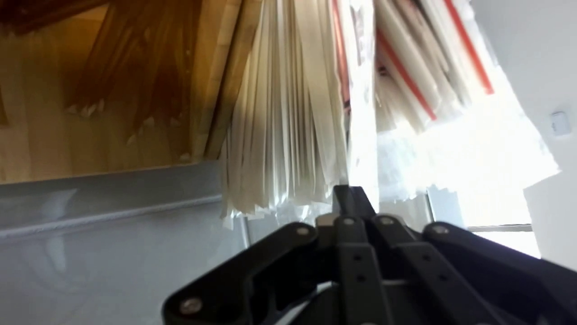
Q: How far away does point (267, 202) sit from the point where this was shot?
(A) 0.108 metres
(B) 0.227 metres
A: (B)
Q: Range to point (296, 246)?
(A) 0.110 metres
(B) 0.225 metres
A: (A)
Q: Which is the more distant of point (49, 142) and point (347, 295)?
(A) point (49, 142)
(B) point (347, 295)
A: (A)
